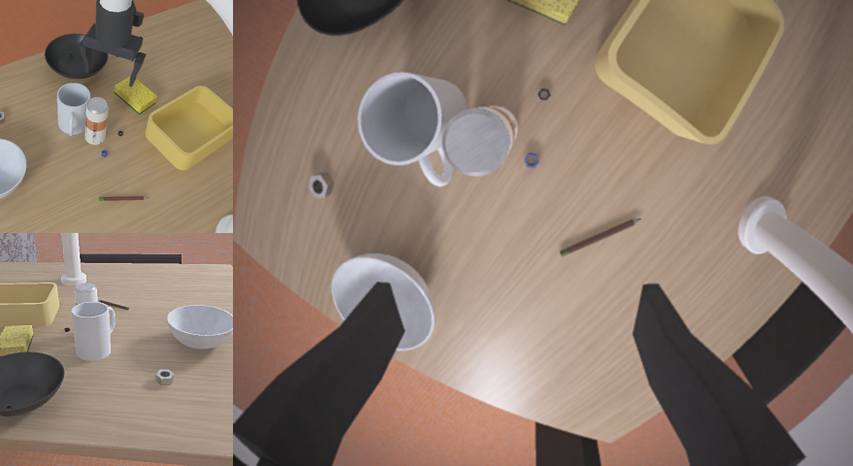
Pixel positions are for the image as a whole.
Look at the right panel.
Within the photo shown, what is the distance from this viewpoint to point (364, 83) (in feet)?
1.012

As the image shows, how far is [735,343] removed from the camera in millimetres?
512

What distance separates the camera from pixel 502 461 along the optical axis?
80.10 inches

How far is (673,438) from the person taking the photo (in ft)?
6.600

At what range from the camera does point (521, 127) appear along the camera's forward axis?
344 mm

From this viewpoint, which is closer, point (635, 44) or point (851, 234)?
point (635, 44)

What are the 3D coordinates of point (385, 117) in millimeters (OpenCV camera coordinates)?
(-164, -121, 279)

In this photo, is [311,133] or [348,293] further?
[348,293]

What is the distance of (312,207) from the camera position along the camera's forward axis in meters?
0.370

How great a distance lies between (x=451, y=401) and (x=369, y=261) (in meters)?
1.637

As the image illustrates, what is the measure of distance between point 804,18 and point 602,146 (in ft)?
1.328

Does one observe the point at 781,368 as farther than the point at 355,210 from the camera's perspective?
Yes

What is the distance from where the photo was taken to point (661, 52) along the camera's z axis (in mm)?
305

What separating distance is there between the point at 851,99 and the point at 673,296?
19.47 inches

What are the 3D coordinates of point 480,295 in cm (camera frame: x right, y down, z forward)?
(-9.0, 9.0, 43.6)

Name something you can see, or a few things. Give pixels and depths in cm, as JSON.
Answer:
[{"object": "mug", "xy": [409, 121], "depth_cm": 32.9}, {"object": "bin", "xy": [691, 59], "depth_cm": 30.8}, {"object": "can", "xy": [478, 140], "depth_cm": 22.0}, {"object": "pen", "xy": [599, 236], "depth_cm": 39.5}, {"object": "nut", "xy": [529, 164], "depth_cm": 35.5}, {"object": "bowl", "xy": [404, 290], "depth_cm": 42.6}]

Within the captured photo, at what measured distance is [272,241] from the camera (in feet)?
1.278

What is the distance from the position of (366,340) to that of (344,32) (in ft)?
1.129
